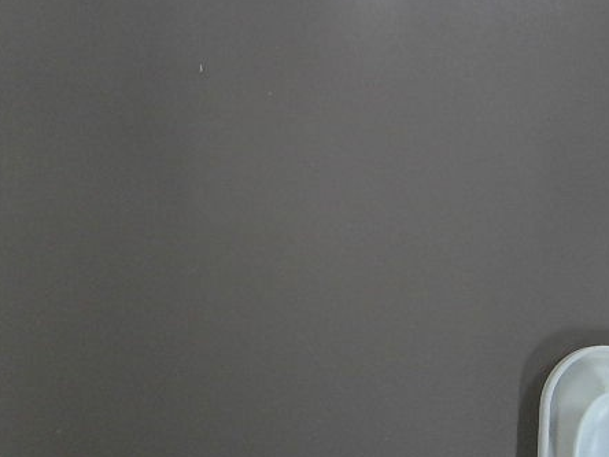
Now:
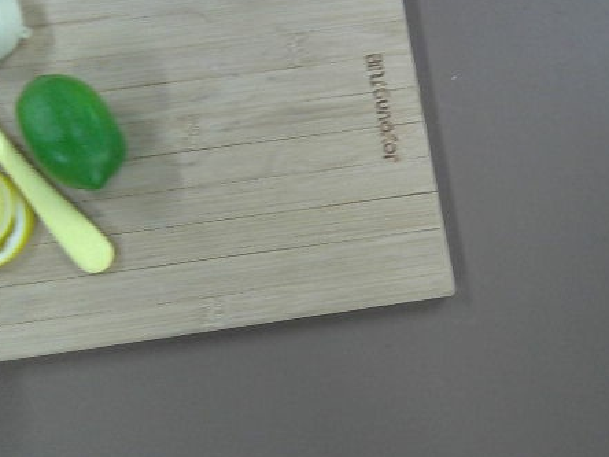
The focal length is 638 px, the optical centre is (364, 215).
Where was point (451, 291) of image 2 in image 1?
out of view
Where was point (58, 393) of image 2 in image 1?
out of view
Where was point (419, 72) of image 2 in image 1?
out of view
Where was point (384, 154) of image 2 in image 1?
out of view
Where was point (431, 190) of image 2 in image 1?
out of view
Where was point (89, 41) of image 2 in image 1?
out of view
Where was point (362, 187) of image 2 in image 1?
out of view
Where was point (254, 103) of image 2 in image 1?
out of view
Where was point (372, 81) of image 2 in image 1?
out of view
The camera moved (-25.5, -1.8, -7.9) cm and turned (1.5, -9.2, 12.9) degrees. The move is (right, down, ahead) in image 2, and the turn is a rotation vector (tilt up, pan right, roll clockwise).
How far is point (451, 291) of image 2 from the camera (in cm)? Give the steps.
In image 1: out of view, so can't triangulate
Depth ≈ 38.2 cm
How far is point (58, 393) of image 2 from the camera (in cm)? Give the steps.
In image 1: out of view, so can't triangulate
Depth ≈ 38.2 cm
